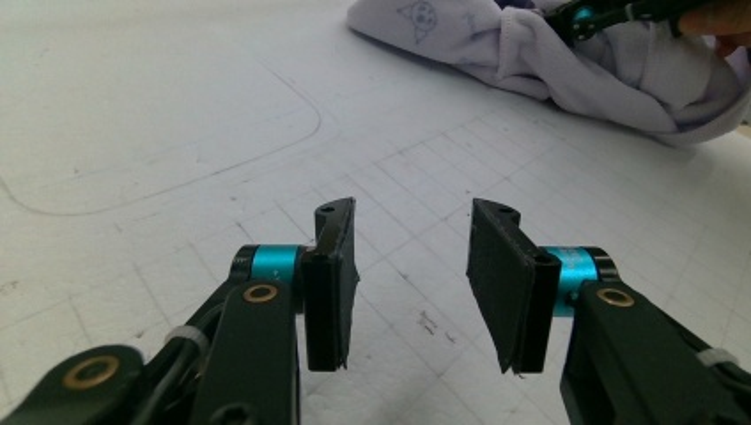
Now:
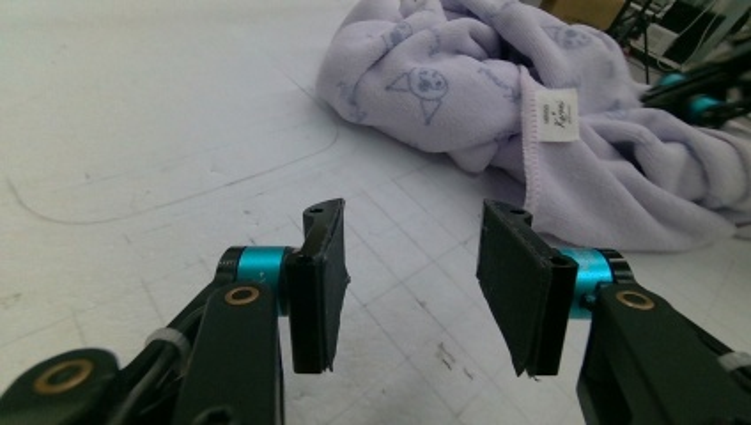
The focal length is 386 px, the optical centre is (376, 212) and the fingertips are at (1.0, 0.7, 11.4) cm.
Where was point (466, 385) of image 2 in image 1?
[448, 347]
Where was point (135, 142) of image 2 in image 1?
[121, 137]
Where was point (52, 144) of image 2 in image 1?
[39, 142]
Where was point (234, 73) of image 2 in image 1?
[217, 69]
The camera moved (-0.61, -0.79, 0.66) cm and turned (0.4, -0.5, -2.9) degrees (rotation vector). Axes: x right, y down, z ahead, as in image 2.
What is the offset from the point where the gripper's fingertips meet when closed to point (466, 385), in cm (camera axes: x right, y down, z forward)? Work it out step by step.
Match in image 1: (448, 347)
Lens distortion: small
Without the rotation = (448, 347) rotated by (-0.4, 0.5, 2.9) degrees = (445, 354)
Disparity in y = 354 − 385 = -31 px
Pixels from centre = 354 − 212 = 142 px
Depth = (focal length × move down − pixels from centre × move ahead) ÷ disparity = (386 × (-0.79) − 142 × 0.66) ÷ (-31) = (-304.94 − 93.72) ÷ (-31) = -398.66 ÷ (-31) = 12.9 cm
Right of the camera = (x − centre x) × depth ÷ focal length = (466 − 376) × 12.9 ÷ 386 = 3.0 cm
Down from the camera = (y − centre y) × depth ÷ focal length = (385 − 212) × 12.9 ÷ 386 = 5.8 cm
From the fingertips = (right, down, depth) − fingertips = (3.0, 5.8, 12.9) − (1.0, 0.7, 11.4) = (2.0, 5.1, 1.5) cm
Between the fingers? no
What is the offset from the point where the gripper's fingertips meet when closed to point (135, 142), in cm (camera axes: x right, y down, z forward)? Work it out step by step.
Match in image 1: (121, 137)
Lens distortion: small, but the parallax is too slight for a reliable depth
Estimated depth ≈ 17.3 cm
Right of the camera = (x − centre x) × depth ÷ focal length = (135 − 376) × 17.3 ÷ 386 = -10.8 cm
Down from the camera = (y − centre y) × depth ÷ focal length = (142 − 212) × 17.3 ÷ 386 = -3.1 cm
From the fingertips = (right, down, depth) − fingertips = (-10.8, -3.1, 17.3) − (1.0, 0.7, 11.4) = (-11.8, -3.8, 5.9) cm
Between the fingers? no
